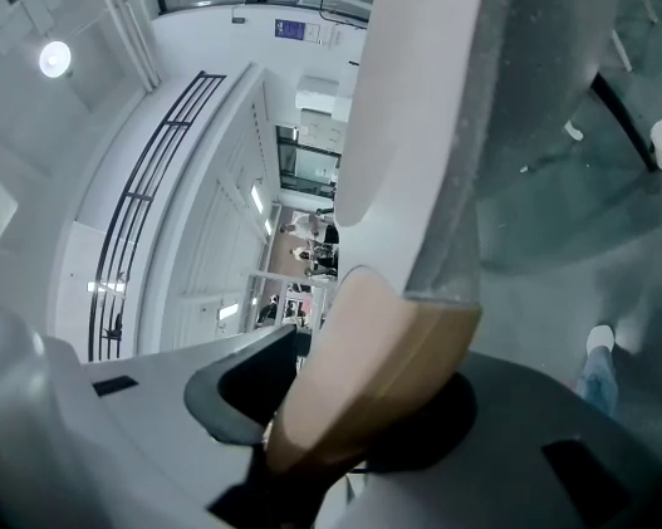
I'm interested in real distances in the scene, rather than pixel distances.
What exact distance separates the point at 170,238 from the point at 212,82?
2.45 metres

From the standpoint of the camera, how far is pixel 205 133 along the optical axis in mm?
1695

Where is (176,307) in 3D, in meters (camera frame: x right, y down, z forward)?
(-1.768, 0.542, 1.838)

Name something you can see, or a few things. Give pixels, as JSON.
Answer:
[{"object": "handle", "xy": [367, 372]}, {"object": "pan", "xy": [430, 86]}]

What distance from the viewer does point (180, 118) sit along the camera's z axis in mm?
1699

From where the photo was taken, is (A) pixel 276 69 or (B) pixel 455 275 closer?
(B) pixel 455 275

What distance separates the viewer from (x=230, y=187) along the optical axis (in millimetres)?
2552

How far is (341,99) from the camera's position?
206.0cm

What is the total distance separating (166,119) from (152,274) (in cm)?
210.9

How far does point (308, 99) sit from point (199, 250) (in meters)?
2.68

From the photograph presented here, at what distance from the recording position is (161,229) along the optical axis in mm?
1580

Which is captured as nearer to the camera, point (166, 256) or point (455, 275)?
point (455, 275)

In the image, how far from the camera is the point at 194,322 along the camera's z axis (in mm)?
2439

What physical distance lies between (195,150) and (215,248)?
154.1 cm

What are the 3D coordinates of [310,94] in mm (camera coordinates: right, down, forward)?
(-287, -2415, 2084)

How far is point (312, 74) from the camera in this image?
1977 mm

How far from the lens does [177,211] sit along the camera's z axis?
162.6cm

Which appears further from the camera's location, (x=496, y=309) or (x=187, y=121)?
(x=187, y=121)
